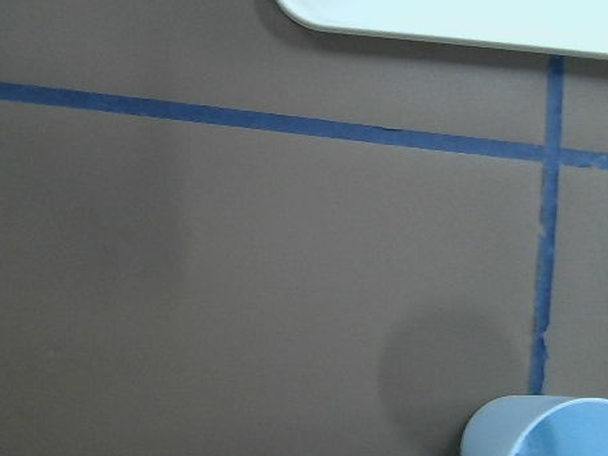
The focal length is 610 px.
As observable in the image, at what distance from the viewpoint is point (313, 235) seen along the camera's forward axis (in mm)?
335

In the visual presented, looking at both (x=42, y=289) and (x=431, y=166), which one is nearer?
(x=42, y=289)

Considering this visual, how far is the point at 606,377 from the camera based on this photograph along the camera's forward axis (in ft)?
1.108

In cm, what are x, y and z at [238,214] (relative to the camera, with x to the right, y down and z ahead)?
(-3.6, -0.7, 33.3)

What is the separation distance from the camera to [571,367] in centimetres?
33.7

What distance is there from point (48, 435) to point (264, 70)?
22.4cm

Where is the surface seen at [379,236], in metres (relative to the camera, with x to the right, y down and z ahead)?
(0.041, 0.005, 0.338)

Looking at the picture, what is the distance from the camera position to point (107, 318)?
320mm

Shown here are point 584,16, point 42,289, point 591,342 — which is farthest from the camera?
point 584,16

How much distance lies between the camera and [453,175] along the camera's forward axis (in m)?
0.345

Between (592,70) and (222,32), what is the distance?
216 mm

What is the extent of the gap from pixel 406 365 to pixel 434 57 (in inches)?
6.89

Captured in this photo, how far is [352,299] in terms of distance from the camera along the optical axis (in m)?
0.332

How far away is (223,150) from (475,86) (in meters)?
0.148

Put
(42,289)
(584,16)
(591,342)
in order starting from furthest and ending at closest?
(584,16)
(591,342)
(42,289)

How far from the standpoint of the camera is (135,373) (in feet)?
1.041

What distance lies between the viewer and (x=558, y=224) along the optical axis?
347 millimetres

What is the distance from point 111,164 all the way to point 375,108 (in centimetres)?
14.8

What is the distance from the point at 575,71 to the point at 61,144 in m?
0.294

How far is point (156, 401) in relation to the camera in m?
0.316

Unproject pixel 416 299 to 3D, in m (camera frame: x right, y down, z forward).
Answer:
(0.061, 0.039, 0.335)

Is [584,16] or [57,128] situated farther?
[584,16]

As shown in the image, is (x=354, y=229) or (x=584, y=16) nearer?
(x=354, y=229)
